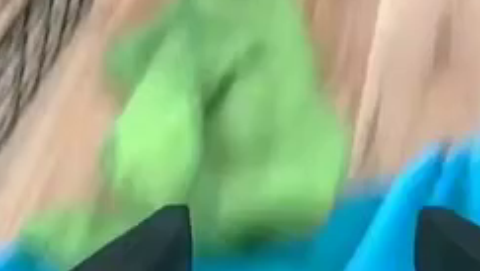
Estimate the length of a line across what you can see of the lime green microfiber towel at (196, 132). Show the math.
True size: about 13.3 cm
Opposite edges: (122, 97), (335, 199)
Apparent size = sqrt((335 - 122)^2 + (199 - 97)^2) = 236 px
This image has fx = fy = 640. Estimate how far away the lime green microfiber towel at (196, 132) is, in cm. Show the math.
Distance = focal length * true size / apparent size = 640 * 13.3 / 236 = 36.1 cm
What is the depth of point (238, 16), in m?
0.418
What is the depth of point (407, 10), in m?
0.479
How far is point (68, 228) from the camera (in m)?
0.309
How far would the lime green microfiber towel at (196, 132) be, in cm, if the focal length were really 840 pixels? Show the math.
Distance = focal length * true size / apparent size = 840 * 13.3 / 236 = 47.3 cm
